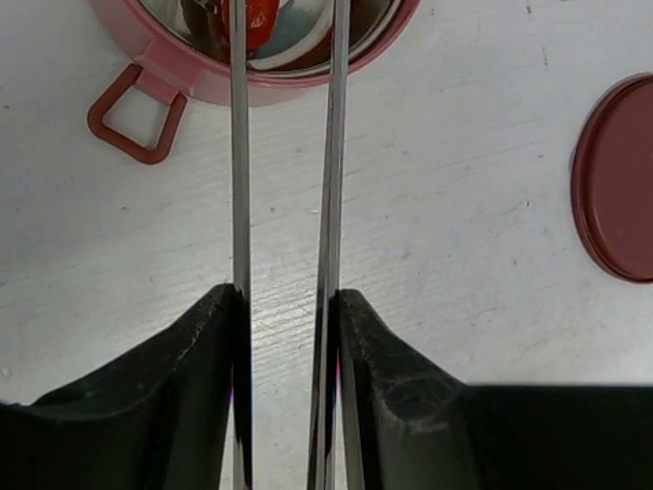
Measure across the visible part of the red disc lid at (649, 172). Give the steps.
Real size: about 13.9 cm
Opposite edges: (649, 76), (649, 282)
Apparent size = 282 - 76 = 206 px
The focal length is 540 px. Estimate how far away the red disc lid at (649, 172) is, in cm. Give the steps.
Distance from the camera = focal length * real size / apparent size = 540 * 13.9 / 206 = 36.4 cm
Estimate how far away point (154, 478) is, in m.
0.06
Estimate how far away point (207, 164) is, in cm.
26.6
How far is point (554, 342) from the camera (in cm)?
36.0
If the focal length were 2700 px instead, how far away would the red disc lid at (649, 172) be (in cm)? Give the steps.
Distance from the camera = focal length * real size / apparent size = 2700 * 13.9 / 206 = 182.2 cm
